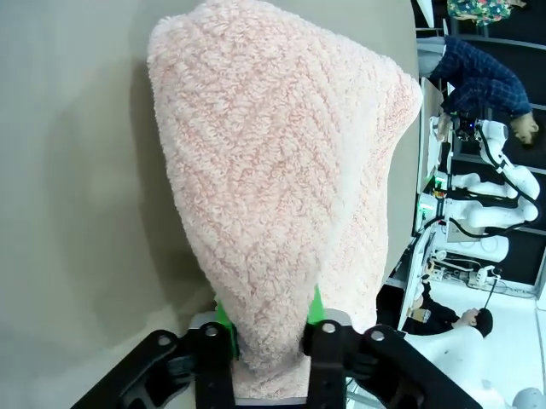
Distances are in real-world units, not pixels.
> Determine the distance from the spot at (x=490, y=25) to the spot at (x=296, y=371).
Around 4362 millimetres
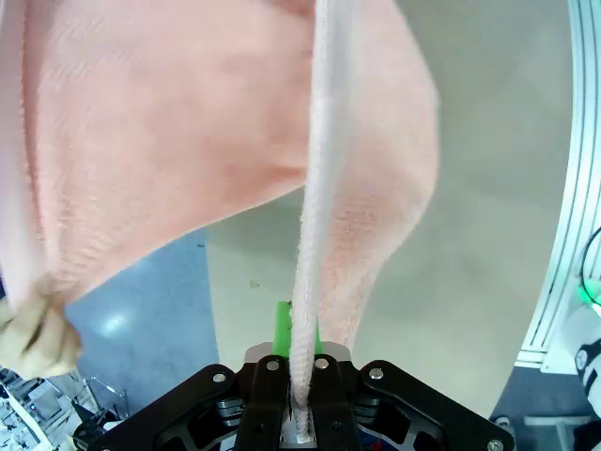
> Determine the distance from the spot at (x=552, y=86) to the spot at (x=456, y=242).
Around 276 millimetres
